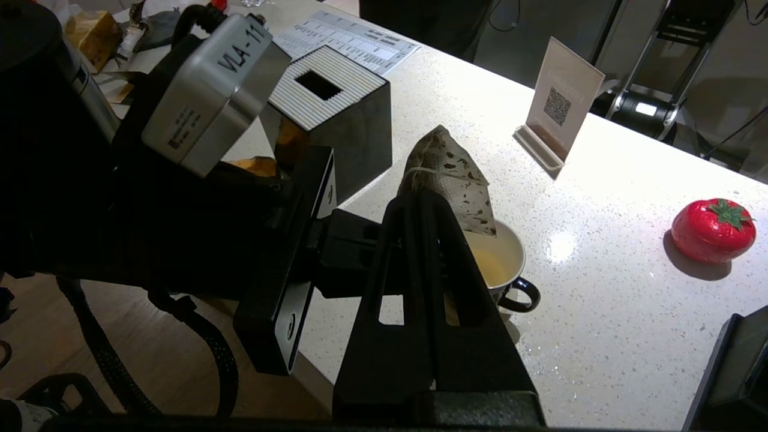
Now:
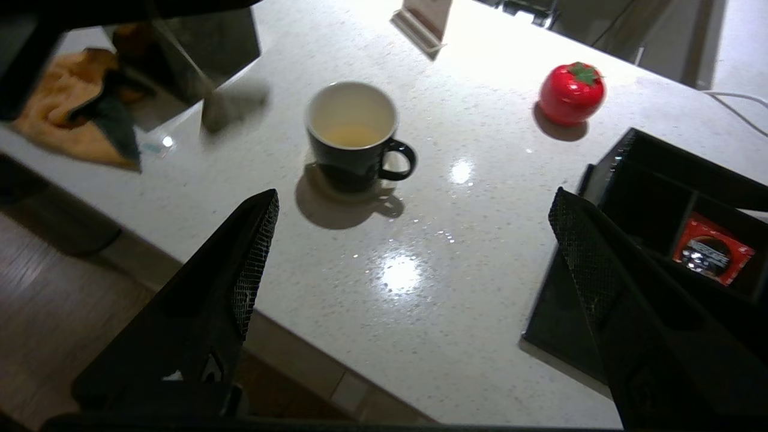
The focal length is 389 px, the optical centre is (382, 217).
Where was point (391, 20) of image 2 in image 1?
[514, 136]
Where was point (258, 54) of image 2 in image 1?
[389, 165]
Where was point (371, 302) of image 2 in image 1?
out of view
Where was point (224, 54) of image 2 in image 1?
[363, 169]
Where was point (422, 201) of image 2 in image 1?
[539, 331]
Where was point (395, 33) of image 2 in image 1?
[517, 148]
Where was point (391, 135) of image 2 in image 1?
[518, 275]
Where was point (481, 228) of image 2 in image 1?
[602, 370]
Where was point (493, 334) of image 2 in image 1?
out of view
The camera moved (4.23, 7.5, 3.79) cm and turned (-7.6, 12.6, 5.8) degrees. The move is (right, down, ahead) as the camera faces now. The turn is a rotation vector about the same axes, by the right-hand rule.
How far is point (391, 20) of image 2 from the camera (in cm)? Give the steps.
Match in image 1: (514, 136)
Lens distortion: small
With the camera's turn undone = (514, 136) rotated by (7.6, -12.6, -5.8) degrees = (416, 77)
Disparity in y = 77 - 20 = 57 px
Pixels from centre = 77 - 217 = -140 px
Depth = (focal length * move down - pixels from centre * move ahead) / disparity = (389 * 7.5 - (-140) * 3.79) / 57 = (2917.5 - (-530.6)) / 57 = 3448.1 / 57 = 60.5 cm
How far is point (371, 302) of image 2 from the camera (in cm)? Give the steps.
Match in image 1: out of view, so can't triangulate
Depth by eye: about 39.3 cm
